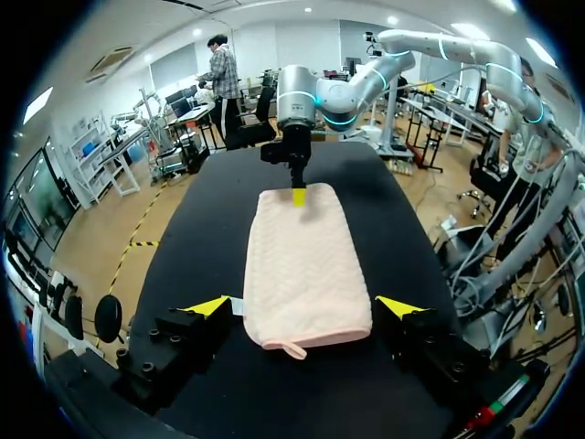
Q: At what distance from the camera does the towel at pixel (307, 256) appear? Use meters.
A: 0.329 m
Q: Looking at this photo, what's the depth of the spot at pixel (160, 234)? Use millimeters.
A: 1416 mm
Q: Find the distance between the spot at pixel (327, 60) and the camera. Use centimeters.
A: 315.7 cm
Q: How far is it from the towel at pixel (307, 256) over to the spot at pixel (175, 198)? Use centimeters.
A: 201.0 cm
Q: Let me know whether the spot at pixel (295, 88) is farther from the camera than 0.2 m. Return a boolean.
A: True
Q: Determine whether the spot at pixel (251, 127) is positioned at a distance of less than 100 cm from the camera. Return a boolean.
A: False
